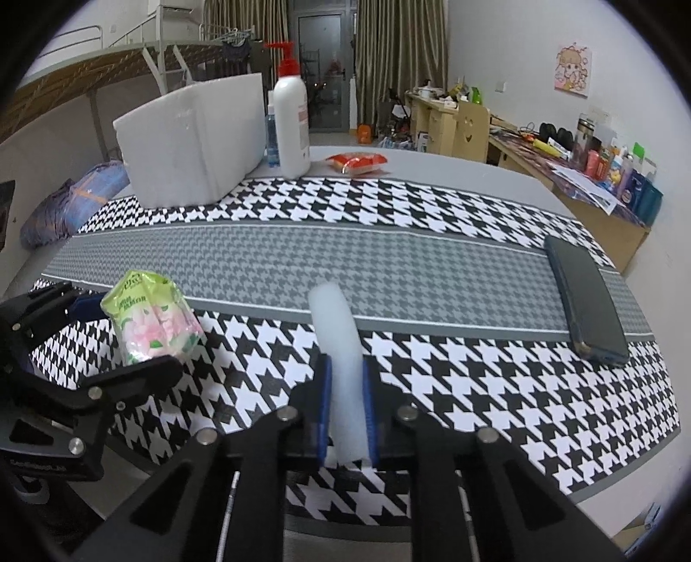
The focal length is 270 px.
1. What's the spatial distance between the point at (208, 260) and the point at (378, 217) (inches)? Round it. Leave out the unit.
7
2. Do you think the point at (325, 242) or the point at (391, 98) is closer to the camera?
point at (325, 242)
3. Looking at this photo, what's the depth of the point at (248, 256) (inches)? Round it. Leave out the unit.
9
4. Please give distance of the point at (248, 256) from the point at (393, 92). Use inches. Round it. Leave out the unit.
125
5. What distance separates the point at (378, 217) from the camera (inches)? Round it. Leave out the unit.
10
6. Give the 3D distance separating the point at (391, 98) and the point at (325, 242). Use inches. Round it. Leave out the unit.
124
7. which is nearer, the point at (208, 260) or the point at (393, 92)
point at (208, 260)
